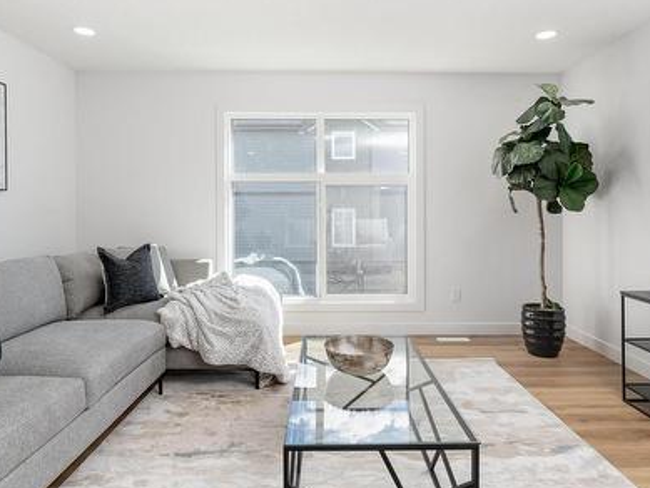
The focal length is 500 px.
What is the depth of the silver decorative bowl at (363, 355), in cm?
227.0
